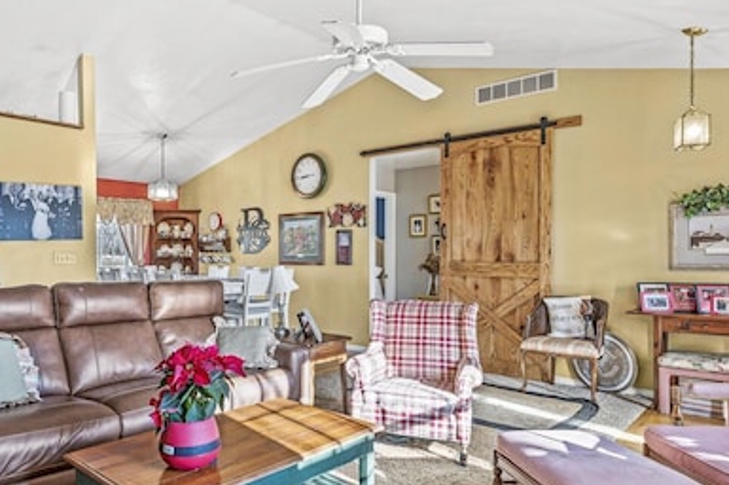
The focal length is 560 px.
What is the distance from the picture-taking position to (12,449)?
2.23 m

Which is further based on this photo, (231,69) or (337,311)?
(337,311)

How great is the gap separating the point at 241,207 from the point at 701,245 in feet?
18.4

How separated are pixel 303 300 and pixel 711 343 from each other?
4454 millimetres

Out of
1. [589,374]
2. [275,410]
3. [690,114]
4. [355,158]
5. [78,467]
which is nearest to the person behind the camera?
[78,467]

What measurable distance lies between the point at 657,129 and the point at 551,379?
2388 millimetres

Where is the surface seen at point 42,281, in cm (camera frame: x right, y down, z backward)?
(-294, 35, -473)

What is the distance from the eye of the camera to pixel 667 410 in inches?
184

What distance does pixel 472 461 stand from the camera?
3429 mm

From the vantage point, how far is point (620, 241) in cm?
538

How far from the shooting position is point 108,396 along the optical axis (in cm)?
288

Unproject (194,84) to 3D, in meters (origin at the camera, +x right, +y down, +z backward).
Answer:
(-1.93, -1.77, -6.11)

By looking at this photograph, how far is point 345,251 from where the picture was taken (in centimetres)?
718

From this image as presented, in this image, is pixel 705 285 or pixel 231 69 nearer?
pixel 705 285

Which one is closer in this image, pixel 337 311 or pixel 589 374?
pixel 589 374

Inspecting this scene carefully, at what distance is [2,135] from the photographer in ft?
14.7

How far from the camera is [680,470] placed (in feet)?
8.74

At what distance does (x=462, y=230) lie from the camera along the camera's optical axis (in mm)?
6176

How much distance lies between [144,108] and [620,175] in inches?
202

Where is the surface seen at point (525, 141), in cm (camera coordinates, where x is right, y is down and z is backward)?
(153, -98, -581)

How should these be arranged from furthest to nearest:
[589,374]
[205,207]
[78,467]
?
[205,207] → [589,374] → [78,467]

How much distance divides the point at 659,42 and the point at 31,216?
5155mm

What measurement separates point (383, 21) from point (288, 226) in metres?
3.86
